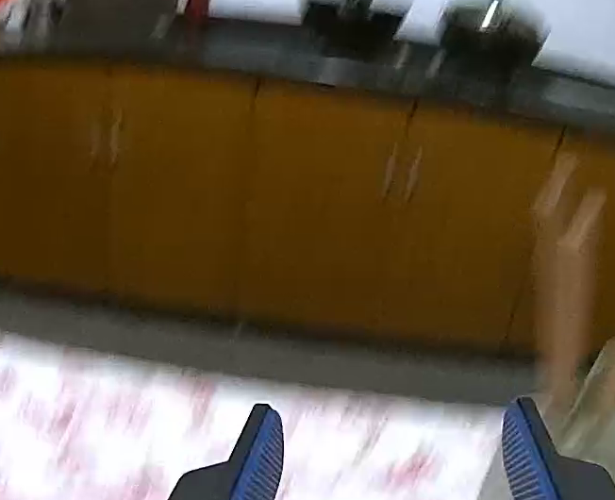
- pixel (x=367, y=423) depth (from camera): 43 centimeters
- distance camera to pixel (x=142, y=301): 165 centimeters
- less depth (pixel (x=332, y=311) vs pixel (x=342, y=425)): pixel (x=342, y=425)
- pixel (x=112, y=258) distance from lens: 160 centimeters
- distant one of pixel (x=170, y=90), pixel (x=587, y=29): pixel (x=587, y=29)
